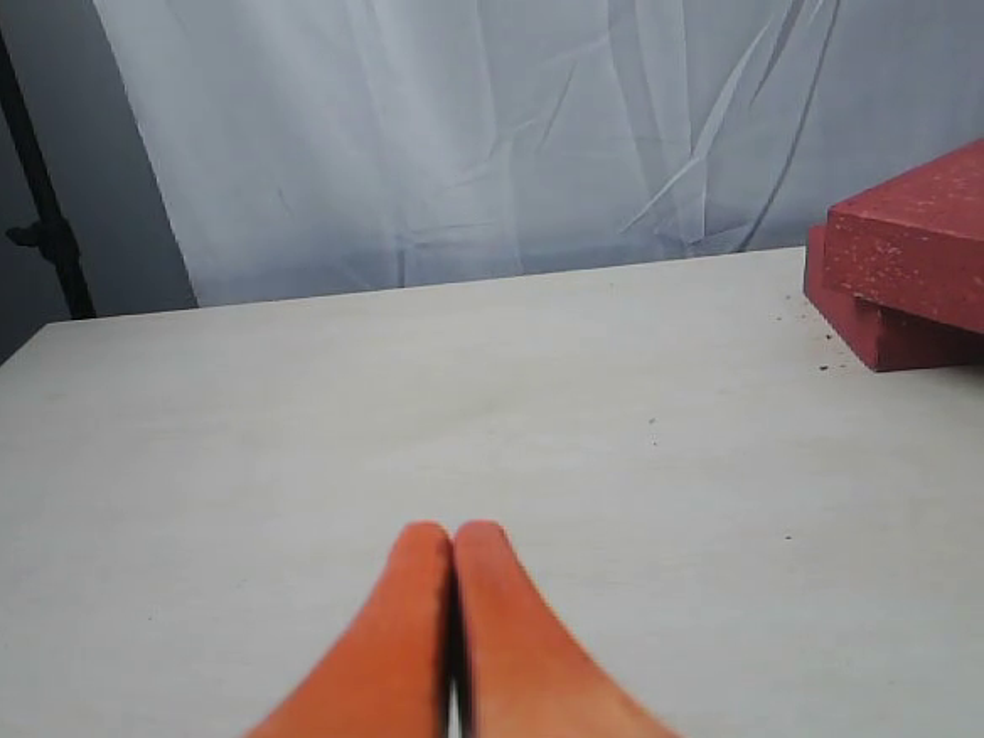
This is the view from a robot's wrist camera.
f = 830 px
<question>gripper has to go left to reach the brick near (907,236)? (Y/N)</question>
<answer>N.</answer>
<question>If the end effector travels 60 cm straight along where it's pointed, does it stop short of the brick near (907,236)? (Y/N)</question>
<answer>N.</answer>
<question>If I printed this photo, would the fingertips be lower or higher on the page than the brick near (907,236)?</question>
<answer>Lower.</answer>
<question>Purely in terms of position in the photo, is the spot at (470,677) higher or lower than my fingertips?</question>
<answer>Lower.</answer>
